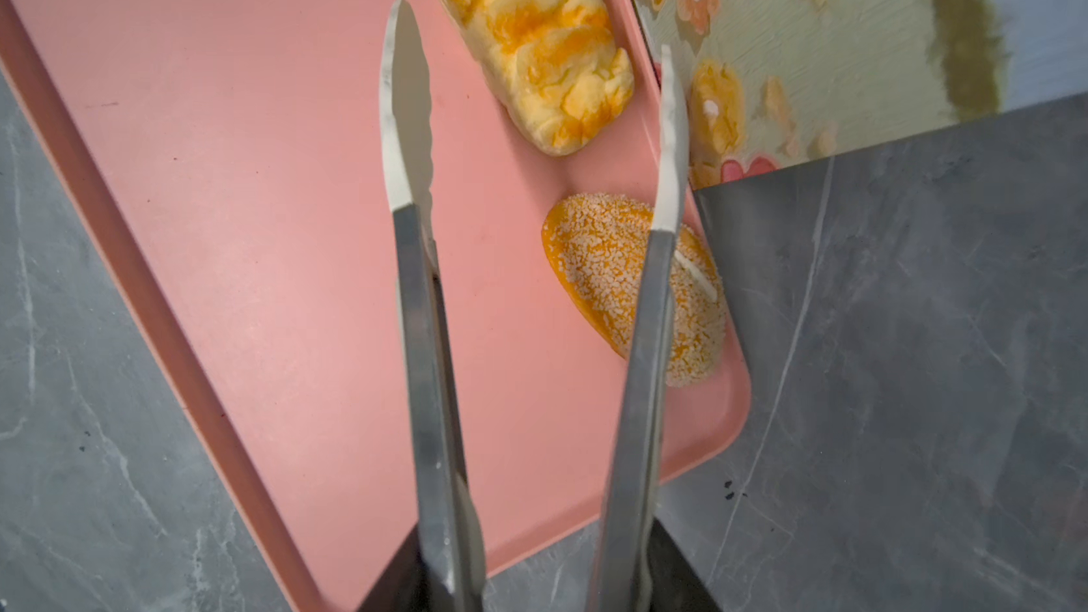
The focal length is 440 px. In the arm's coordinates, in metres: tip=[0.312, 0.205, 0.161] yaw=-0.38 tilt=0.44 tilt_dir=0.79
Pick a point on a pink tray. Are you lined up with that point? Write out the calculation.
Pink tray: pixel (185, 35)
Where the gripper would land: (480, 370)
Gap right in the image ~ -0.134 m
Gap up in the image ~ 0.152 m
Image right, in the arm's axes = (cos(yaw), sin(yaw)) = (cos(-0.38), sin(-0.38)) = (0.929, -0.371)
Image up, in the arm's axes = (-sin(yaw), cos(yaw)) = (0.371, 0.929)
Move = gap right * image right + gap up * image up = -0.134 * (0.929, -0.371) + 0.152 * (0.371, 0.929) = (-0.068, 0.191) m
Goal = tip + move = (0.312, 0.205) + (-0.068, 0.191) = (0.244, 0.396) m
Distance to move = sqrt((-0.068)**2 + 0.191**2) = 0.203 m
Lined up (within 0.02 m)? 0.203 >= 0.02, so no
